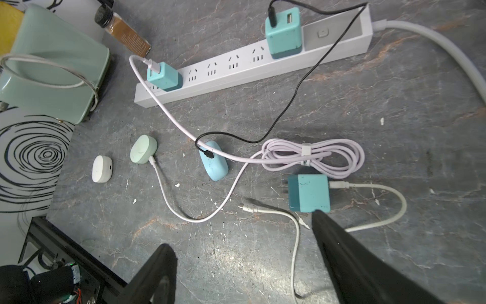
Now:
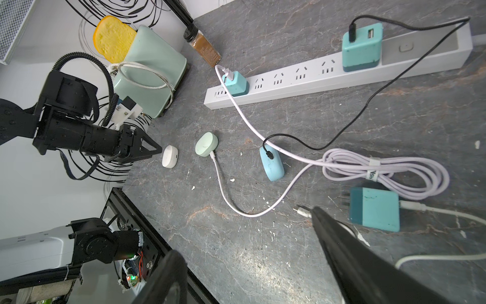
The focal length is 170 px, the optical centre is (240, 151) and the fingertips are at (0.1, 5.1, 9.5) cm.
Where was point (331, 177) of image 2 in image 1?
[271, 168]
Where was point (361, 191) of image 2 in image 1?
[297, 178]
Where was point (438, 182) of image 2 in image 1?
[357, 159]
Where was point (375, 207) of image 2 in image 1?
[309, 192]
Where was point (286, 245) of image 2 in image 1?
[237, 244]
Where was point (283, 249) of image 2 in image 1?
[234, 249]
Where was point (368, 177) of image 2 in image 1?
[302, 163]
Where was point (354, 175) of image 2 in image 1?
[291, 162]
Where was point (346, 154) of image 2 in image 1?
[281, 143]
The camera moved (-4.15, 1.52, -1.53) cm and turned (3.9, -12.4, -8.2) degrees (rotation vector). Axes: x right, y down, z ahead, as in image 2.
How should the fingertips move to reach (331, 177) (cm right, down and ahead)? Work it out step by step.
In image 1: (271, 168)
Lens distortion: small
Without the rotation = (271, 168) rotated by (-3.9, 12.4, 8.2) degrees = (308, 189)
Parallax in x = 308 - 331 = -23 px
Pixels from centre = 308 - 240 = 68 px
Depth = (focal length × move right - pixels from centre × move ahead) / parallax = (170 × (-4.15) - 68 × (-1.53)) / (-23) = (-705.5 - (-104.04)) / (-23) = -601.46 / (-23) = 26.2 cm
Right of the camera ≈ 14.1 cm
Down from the camera ≈ 3.8 cm
From the fingertips = (right, down, depth) - fingertips = (14.1, 3.8, 26.2) - (0.1, 5.1, 9.5) = (14.0, -1.3, 16.7) cm
Would closing now pinch that exact spot? no
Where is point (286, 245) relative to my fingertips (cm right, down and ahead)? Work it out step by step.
In image 1: (237, 244)
Lens distortion: small
Without the rotation = (237, 244) rotated by (-3.9, 12.4, 8.2) degrees = (260, 262)
Parallax in x = 260 - 286 = -26 px
Pixels from centre = 260 - 240 = 20 px
Depth = (focal length × move right - pixels from centre × move ahead) / parallax = (170 × (-4.15) - 20 × (-1.53)) / (-26) = (-705.5 - (-30.6)) / (-26) = -674.9 / (-26) = 26.0 cm
Right of the camera ≈ 7.0 cm
Down from the camera ≈ 13.3 cm
From the fingertips = (right, down, depth) - fingertips = (7.0, 13.3, 26.0) - (0.1, 5.1, 9.5) = (6.9, 8.2, 16.5) cm
Would closing now pinch that exact spot? no
